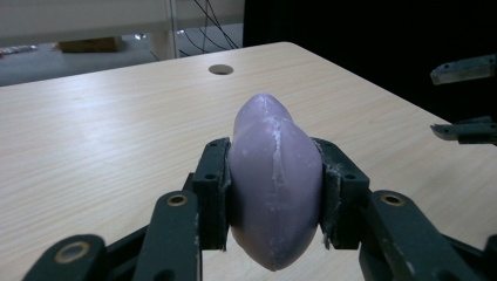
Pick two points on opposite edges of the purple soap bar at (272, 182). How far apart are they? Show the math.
Actual span ≈ 2.8 cm
Edges: (233, 182), (320, 182)
Apparent span = 320 − 233 = 87 px
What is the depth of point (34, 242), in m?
0.218
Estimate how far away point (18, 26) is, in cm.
136.4
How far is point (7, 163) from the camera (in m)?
0.284
